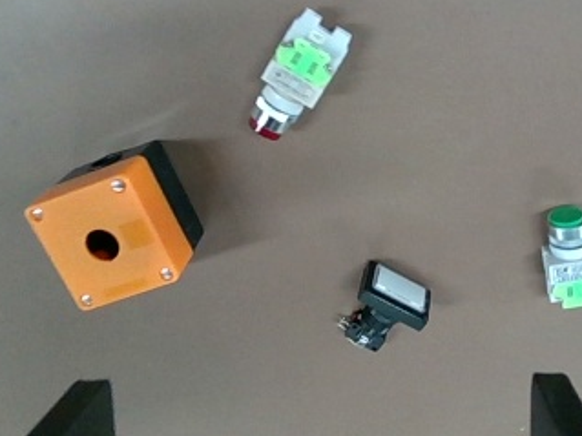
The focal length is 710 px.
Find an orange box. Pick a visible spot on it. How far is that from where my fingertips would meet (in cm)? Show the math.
Where the fingertips would meet: pixel (328, 392), depth ≈ 16.4 cm
Orange box: pixel (117, 227), depth ≈ 43.0 cm
Forward = object depth - fingertip depth = 43.0 - 16.4 = 26.6 cm
Right of the fingertips ≈ -14.5 cm
Down from the fingertips ≈ 0.0 cm
Distance = √(forward² + right² + down²) = √(26.6² + (-14.5)² + 0.0²) = 30.3 cm
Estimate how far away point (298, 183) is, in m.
0.481
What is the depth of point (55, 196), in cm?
43.4
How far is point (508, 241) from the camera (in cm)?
48.9
